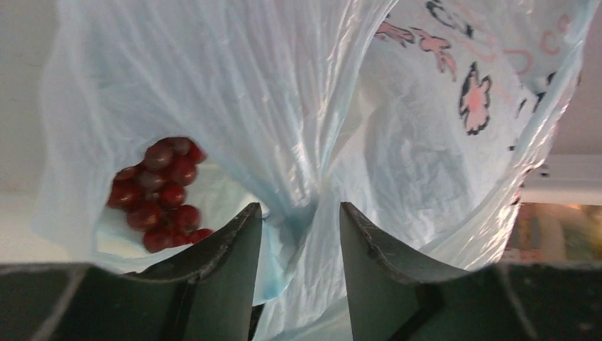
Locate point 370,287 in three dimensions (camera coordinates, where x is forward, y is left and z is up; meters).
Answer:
(0.081, -0.018, -0.031)

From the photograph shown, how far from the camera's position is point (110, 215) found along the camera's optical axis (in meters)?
0.208

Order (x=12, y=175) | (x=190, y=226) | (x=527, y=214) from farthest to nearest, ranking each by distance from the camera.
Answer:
(x=527, y=214) → (x=190, y=226) → (x=12, y=175)

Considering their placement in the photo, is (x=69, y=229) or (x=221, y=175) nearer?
(x=69, y=229)

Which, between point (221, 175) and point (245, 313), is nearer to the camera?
point (245, 313)

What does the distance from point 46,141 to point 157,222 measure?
88 millimetres

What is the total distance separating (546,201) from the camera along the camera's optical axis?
348 mm

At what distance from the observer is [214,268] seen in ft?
0.237

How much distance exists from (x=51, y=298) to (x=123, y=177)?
0.640ft

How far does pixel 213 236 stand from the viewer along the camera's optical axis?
3.92 inches

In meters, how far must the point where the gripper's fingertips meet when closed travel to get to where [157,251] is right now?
0.135

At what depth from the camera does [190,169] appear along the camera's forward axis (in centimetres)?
23.0

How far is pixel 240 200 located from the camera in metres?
0.299

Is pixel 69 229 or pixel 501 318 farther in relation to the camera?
pixel 69 229

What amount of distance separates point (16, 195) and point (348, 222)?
0.662 feet

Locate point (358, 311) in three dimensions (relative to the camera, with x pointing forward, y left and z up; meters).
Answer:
(0.101, -0.018, -0.046)

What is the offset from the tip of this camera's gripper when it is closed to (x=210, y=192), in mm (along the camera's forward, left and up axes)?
(127, 82, -1)

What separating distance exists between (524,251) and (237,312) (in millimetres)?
705

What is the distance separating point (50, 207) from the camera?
19.4cm

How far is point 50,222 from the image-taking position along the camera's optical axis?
193mm

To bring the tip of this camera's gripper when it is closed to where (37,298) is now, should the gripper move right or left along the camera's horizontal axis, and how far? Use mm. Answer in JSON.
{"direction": "left", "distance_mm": 26}

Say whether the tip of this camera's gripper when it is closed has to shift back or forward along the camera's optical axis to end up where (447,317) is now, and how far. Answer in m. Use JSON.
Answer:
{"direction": "back", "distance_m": 0.103}

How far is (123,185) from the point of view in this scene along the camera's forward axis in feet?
0.666

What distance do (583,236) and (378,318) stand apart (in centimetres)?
74.1

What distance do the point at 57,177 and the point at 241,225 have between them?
0.163 m

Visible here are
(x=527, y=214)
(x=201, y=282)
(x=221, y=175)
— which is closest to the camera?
(x=201, y=282)

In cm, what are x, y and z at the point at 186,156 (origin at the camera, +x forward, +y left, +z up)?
(22.6, 8.7, 1.1)
